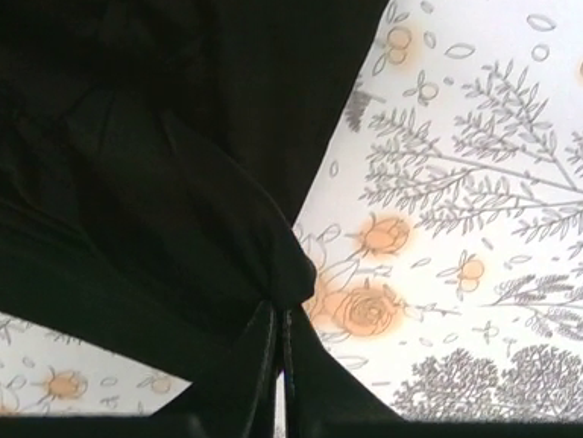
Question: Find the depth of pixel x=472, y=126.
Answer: In this image, the depth of pixel x=472, y=126 is roughly 24.5cm.

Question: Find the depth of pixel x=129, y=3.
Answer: In this image, the depth of pixel x=129, y=3 is roughly 21.8cm.

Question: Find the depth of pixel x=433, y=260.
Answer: In this image, the depth of pixel x=433, y=260 is roughly 26.9cm.

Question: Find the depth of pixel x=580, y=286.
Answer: In this image, the depth of pixel x=580, y=286 is roughly 27.7cm.

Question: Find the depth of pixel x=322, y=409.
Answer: In this image, the depth of pixel x=322, y=409 is roughly 8.1cm.

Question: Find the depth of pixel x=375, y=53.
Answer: In this image, the depth of pixel x=375, y=53 is roughly 23.2cm.

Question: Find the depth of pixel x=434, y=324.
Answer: The image puts pixel x=434, y=324 at a depth of 28.3cm.

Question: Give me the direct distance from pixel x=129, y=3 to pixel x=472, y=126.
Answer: Straight-line distance, pixel x=129, y=3 to pixel x=472, y=126: 14.2cm.

